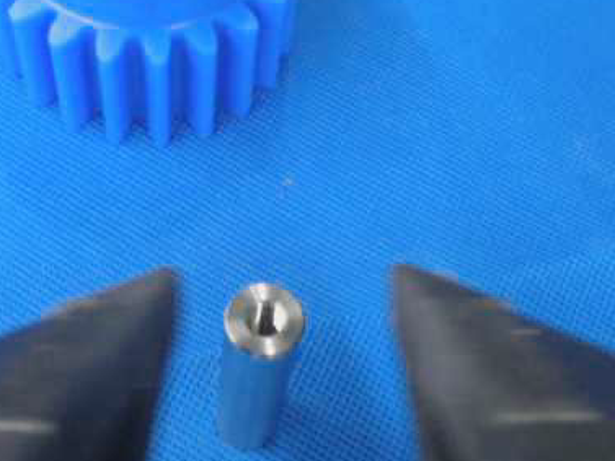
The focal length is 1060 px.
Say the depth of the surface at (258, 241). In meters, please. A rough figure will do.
Its depth is about 0.21 m.
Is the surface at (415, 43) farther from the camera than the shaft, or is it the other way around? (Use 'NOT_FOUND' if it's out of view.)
That's the surface at (415, 43).
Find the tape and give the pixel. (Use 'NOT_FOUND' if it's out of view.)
NOT_FOUND
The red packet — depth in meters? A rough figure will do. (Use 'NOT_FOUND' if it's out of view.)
NOT_FOUND
